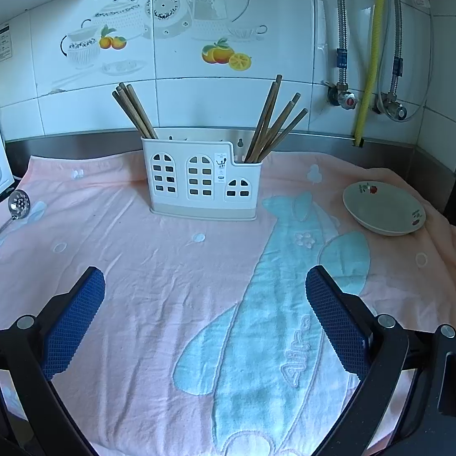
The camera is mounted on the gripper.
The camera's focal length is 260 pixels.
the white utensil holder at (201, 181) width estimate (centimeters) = 18.6
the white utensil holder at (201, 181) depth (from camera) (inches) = 16.2
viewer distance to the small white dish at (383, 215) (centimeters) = 41.3
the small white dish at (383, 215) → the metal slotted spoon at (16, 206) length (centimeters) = 75.5
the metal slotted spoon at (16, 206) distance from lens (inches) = 17.5
